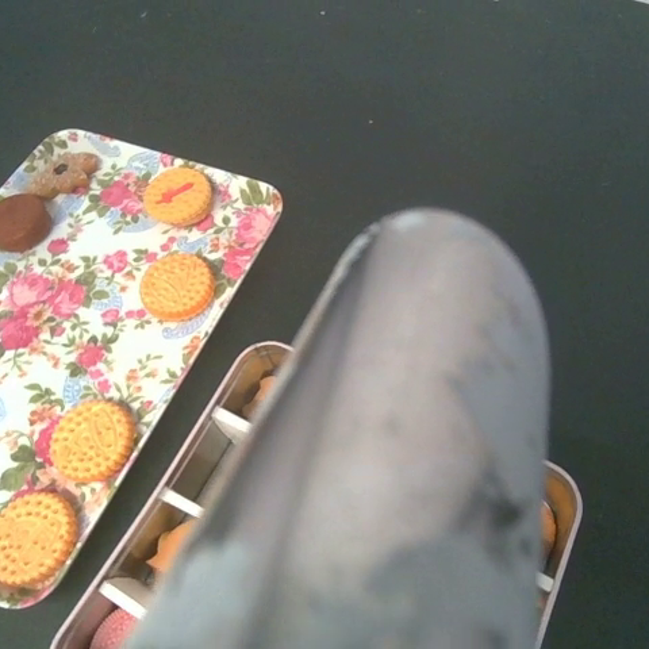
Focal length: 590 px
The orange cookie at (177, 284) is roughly 4.9 centimeters across.
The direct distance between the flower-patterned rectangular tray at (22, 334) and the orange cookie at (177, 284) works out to 10.9 centimeters.
